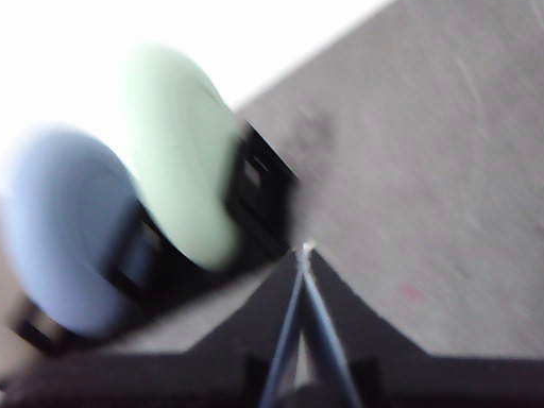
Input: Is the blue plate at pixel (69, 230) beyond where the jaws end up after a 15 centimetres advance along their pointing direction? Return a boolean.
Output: true
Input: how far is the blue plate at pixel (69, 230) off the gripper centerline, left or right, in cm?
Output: Roughly 20.9 centimetres left for the blue plate at pixel (69, 230).
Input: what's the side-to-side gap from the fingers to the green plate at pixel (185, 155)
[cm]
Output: Roughly 9.0 centimetres left for the green plate at pixel (185, 155).
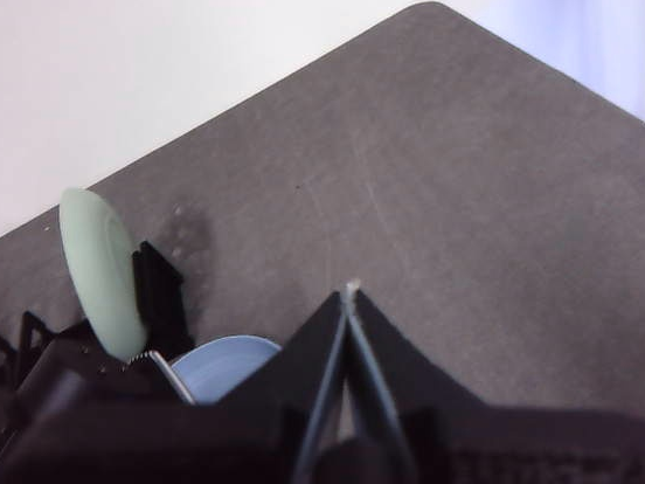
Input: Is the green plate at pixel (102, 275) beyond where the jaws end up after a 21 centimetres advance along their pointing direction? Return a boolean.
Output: true
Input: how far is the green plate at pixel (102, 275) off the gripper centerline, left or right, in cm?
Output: Roughly 22.4 centimetres left for the green plate at pixel (102, 275).
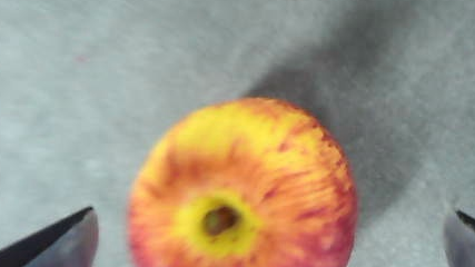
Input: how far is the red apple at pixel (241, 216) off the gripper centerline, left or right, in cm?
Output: Roughly 1.0 centimetres left for the red apple at pixel (241, 216).
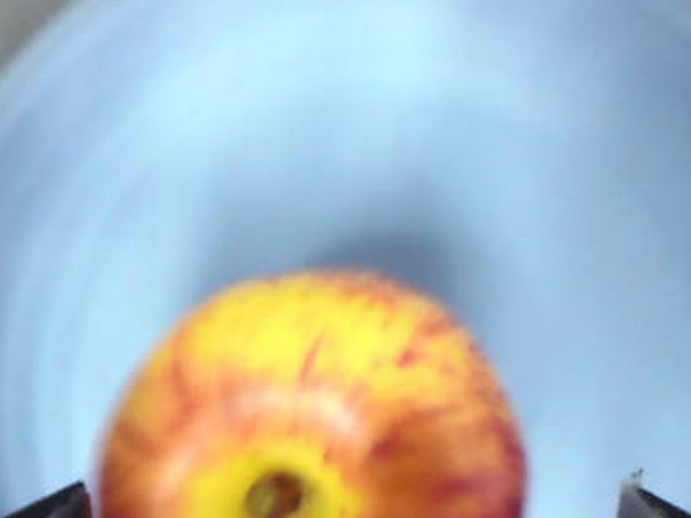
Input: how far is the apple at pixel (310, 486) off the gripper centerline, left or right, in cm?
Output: Roughly 0.8 centimetres left for the apple at pixel (310, 486).
